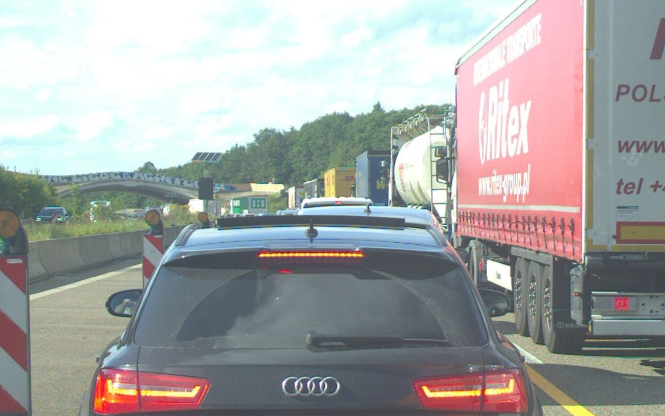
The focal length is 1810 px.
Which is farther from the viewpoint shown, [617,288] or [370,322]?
[617,288]

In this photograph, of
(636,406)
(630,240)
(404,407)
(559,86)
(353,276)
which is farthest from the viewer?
(559,86)

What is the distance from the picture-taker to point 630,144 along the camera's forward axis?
1623 centimetres

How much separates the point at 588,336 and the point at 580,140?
239 cm

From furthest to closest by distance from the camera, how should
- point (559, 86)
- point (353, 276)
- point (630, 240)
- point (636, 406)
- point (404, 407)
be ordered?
point (559, 86)
point (630, 240)
point (636, 406)
point (353, 276)
point (404, 407)

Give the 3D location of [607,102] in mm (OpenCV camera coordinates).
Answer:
(2411, -918, 15925)

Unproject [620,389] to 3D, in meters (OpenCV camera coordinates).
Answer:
(2.50, 1.57, 15.72)

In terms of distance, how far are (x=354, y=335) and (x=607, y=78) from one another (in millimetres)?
9846

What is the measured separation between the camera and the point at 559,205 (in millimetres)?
18967

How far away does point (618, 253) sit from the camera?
16234 mm

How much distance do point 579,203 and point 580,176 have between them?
0.59 m

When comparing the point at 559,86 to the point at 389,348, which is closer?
the point at 389,348

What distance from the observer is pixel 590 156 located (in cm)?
1655

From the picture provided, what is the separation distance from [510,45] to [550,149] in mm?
4444

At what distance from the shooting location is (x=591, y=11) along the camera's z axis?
16652mm

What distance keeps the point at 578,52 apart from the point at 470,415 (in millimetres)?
11784

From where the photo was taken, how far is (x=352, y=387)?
21.1 feet

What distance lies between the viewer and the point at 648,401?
14.7 metres

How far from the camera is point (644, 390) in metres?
15.7

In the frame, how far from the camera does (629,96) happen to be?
53.3 ft

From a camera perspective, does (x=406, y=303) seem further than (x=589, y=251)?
No

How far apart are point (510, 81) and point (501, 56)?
76 centimetres

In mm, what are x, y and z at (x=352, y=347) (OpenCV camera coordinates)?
(77, 534, 6961)
